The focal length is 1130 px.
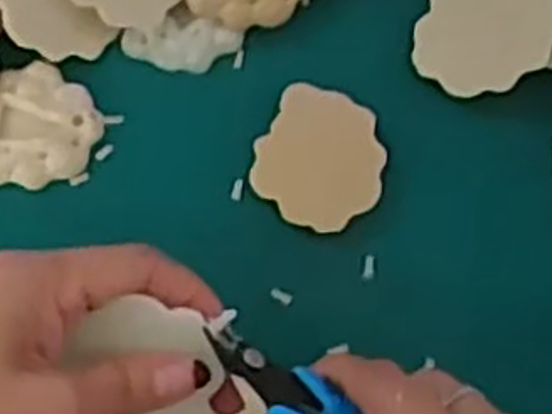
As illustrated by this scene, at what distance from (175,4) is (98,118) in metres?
0.064

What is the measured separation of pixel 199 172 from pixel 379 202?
0.269 ft

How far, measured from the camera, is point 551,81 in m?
0.528

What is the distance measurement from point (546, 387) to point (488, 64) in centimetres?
14.6

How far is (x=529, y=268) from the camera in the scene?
1.668 ft

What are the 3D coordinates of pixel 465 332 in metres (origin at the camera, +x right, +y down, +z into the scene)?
(0.084, 0.056, 0.503)

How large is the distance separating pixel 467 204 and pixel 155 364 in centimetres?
21.4

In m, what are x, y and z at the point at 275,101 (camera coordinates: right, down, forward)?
(-0.001, -0.048, 0.521)

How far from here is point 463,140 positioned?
52.2 cm

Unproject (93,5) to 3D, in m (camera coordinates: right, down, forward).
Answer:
(-0.082, -0.090, 0.510)

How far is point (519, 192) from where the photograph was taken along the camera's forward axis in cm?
51.8

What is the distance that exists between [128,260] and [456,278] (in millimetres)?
205

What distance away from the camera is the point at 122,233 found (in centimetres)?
50.5

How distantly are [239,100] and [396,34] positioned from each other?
0.079 meters

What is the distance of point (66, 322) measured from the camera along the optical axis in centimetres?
33.7

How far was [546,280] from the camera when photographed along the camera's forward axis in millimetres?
507

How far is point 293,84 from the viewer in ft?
1.711

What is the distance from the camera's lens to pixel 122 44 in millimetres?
527
